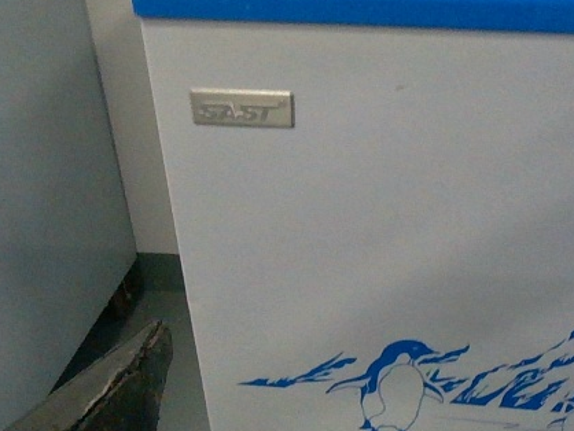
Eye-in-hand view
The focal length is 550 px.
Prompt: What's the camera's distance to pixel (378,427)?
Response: Estimated at 50.9 cm.

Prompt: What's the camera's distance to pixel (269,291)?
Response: Estimated at 45.8 cm.

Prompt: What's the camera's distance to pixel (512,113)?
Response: Estimated at 33.8 cm.

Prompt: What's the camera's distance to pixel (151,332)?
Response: Estimated at 9.6 cm.

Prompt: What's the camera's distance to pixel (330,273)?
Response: Estimated at 43.6 cm.

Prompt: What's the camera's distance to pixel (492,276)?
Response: Estimated at 40.6 cm.

